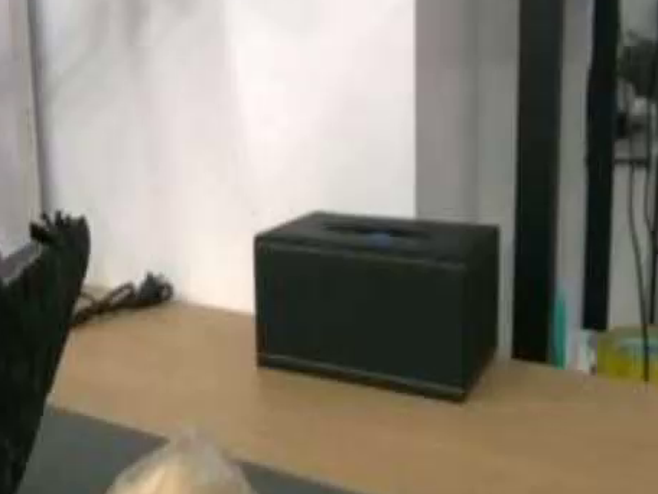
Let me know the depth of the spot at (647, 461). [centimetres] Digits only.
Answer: 48.4
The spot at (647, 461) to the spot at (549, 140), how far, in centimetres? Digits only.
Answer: 33.3
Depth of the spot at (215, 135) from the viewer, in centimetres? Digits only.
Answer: 81.3
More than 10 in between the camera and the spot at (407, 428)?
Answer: yes
